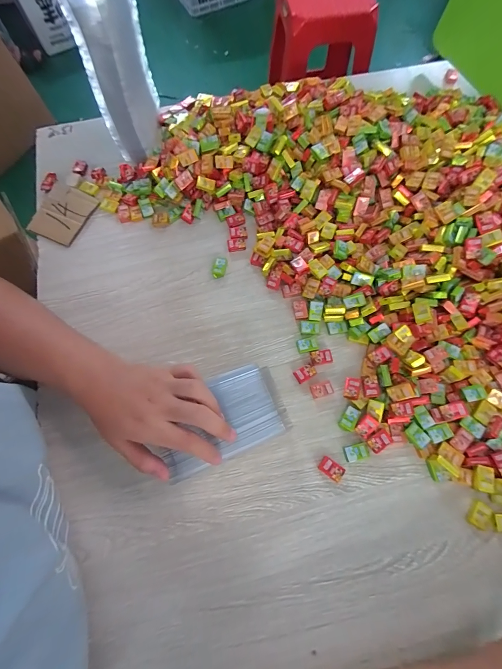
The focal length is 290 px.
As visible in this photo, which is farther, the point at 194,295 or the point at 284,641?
the point at 194,295

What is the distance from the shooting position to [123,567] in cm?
30.3

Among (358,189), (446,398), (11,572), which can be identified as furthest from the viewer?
(358,189)

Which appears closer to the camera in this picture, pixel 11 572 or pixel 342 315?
pixel 11 572

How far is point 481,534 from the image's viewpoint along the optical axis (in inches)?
12.45

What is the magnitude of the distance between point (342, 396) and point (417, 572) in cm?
19.1

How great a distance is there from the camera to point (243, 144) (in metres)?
0.438

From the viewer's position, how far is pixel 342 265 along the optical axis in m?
0.394

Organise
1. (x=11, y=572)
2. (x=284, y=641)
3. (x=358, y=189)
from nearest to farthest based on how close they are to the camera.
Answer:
(x=11, y=572)
(x=284, y=641)
(x=358, y=189)

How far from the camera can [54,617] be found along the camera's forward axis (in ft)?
0.725

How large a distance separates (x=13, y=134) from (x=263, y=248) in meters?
1.892

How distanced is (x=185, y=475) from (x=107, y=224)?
385mm

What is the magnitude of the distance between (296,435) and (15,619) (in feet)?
0.890

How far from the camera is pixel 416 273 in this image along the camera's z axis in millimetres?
367

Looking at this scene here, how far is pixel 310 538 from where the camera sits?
1.027ft

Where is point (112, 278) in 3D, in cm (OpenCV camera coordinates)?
(-20.1, -8.1, 42.3)

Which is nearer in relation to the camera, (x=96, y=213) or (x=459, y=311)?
(x=459, y=311)

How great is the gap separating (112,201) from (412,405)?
51.4 centimetres

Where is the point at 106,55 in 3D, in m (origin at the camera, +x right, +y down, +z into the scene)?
(-0.170, -0.328, 0.342)

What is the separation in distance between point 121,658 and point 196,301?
0.382m

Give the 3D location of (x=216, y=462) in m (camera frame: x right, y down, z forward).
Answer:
(-0.034, 0.127, 0.288)

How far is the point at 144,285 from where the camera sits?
0.417 meters

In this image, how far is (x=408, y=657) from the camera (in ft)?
0.916
